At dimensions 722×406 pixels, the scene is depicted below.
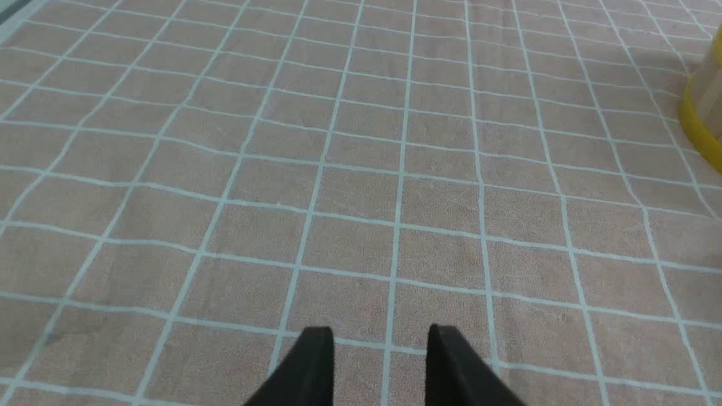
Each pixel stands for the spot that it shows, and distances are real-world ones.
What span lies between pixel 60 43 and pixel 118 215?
0.188 metres

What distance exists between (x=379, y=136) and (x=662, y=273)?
181 millimetres

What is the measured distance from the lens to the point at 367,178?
0.334 m

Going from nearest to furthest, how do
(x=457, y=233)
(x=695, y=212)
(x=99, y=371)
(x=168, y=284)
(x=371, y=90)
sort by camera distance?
1. (x=99, y=371)
2. (x=168, y=284)
3. (x=457, y=233)
4. (x=695, y=212)
5. (x=371, y=90)

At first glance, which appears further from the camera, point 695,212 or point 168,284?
point 695,212

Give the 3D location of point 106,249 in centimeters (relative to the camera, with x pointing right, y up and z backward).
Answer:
(-12.2, -2.2, -27.1)

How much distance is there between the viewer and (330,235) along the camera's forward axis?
296 millimetres

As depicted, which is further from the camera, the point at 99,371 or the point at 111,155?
the point at 111,155

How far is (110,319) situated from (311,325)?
0.086m

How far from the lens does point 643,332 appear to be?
0.895ft

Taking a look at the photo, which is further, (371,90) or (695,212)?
(371,90)

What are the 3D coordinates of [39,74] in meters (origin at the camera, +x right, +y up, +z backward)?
(-0.209, 0.084, -0.372)

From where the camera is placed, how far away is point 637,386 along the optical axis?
25.0cm

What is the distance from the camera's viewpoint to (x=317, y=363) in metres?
0.096

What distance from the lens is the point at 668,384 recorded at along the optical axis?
0.253m

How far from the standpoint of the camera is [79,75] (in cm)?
37.6

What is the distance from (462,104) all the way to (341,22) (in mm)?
140

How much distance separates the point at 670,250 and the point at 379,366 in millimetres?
187

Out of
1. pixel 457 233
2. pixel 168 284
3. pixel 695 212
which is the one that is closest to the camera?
pixel 168 284

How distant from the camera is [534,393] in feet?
0.791

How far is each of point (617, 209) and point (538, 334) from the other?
11.8 centimetres

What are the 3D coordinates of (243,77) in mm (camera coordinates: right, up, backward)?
(-82, 88, -400)

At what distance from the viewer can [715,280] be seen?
30.5cm
